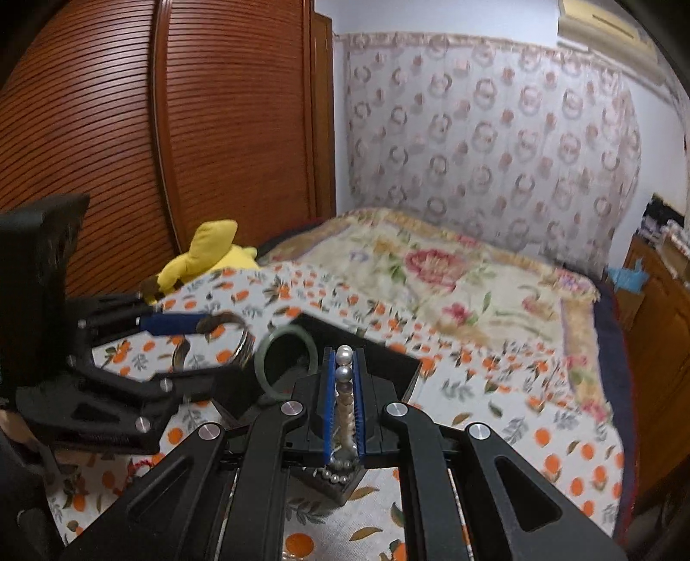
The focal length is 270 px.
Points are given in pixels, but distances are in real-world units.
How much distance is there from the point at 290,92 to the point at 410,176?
3.994 ft

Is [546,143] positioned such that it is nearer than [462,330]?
No

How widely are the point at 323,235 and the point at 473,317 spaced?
27.01 inches

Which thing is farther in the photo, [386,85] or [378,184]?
[378,184]

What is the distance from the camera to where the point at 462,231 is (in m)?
1.85

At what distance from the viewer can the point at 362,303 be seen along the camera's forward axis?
687 mm

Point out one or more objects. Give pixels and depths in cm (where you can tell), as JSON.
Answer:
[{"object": "box", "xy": [401, 371], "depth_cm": 21.7}, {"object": "jade bangle", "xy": [276, 341]}, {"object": "pearl necklace", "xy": [344, 371]}]

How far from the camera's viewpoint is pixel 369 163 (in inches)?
78.45

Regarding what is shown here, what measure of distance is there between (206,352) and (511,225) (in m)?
1.98

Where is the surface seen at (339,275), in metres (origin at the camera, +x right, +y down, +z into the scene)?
(-0.013, -0.053, 0.914)

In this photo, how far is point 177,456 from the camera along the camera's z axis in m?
0.05

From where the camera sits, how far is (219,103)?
0.67 metres

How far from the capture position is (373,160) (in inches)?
77.29

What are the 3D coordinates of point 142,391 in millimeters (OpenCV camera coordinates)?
(-93, 47, 91)

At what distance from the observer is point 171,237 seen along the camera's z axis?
2.507 feet

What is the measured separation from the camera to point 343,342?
24.3 cm

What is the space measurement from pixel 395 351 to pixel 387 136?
2026 millimetres

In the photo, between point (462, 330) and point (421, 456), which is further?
point (462, 330)
